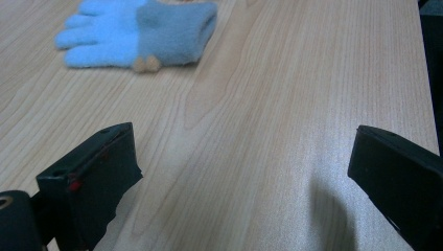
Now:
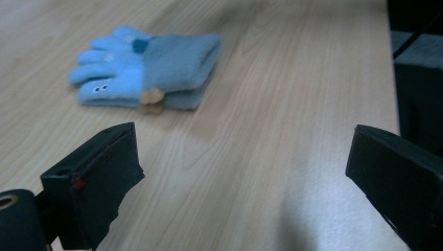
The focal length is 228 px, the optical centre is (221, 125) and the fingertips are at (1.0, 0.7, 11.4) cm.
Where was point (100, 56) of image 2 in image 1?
[89, 21]
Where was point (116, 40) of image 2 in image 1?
[106, 3]
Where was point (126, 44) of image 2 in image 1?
[118, 8]
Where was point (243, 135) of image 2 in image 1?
[251, 91]
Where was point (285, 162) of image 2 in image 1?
[300, 118]
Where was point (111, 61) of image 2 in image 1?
[101, 25]
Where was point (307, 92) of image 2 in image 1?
[322, 44]
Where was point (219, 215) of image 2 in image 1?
[228, 177]
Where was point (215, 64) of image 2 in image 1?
[216, 21]
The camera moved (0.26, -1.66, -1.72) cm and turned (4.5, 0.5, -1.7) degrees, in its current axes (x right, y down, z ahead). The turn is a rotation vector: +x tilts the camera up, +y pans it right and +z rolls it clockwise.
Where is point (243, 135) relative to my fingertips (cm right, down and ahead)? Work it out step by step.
Match in image 1: (251, 91)
Lens distortion: small
With the camera's turn undone = (251, 91) rotated by (-4.5, -0.5, 1.7) degrees = (249, 110)
Parallax in y = 110 − 135 = -25 px
Pixels from centre = 110 − 125 = -15 px
Depth = (focal length × move down − pixels from centre × move ahead) ÷ parallax = (228 × (-1.66) − (-15) × (-1.72)) ÷ (-25) = (-378.48 − 25.8) ÷ (-25) = -404.28 ÷ (-25) = 16.2 cm
Right of the camera = (x − centre x) × depth ÷ focal length = (243 − 221) × 16.2 ÷ 228 = 1.6 cm
Down from the camera = (y − centre y) × depth ÷ focal length = (135 − 125) × 16.2 ÷ 228 = 0.7 cm
From the fingertips = (right, down, depth) − fingertips = (1.6, 0.7, 16.2) − (1.0, 0.7, 11.4) = (0.6, 0.0, 4.8) cm
Would the fingertips close on that exact spot? no
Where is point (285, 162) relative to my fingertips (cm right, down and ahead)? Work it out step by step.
Match in image 1: (300, 118)
Lens distortion: small
With the camera's turn undone = (300, 118) rotated by (-4.5, -0.5, 1.7) degrees = (298, 138)
Parallax in y = 138 − 162 = -24 px
Pixels from centre = 138 − 125 = 13 px
Depth = (focal length × move down − pixels from centre × move ahead) ÷ parallax = (228 × (-1.66) − 13 × (-1.72)) ÷ (-24) = (-378.48 − (-22.36)) ÷ (-24) = -356.12 ÷ (-24) = 14.8 cm
Right of the camera = (x − centre x) × depth ÷ focal length = (285 − 221) × 14.8 ÷ 228 = 4.2 cm
Down from the camera = (y − centre y) × depth ÷ focal length = (162 − 125) × 14.8 ÷ 228 = 2.4 cm
From the fingertips = (right, down, depth) − fingertips = (4.2, 2.4, 14.8) − (1.0, 0.7, 11.4) = (3.2, 1.7, 3.4) cm
Would the fingertips close on that exact spot? no
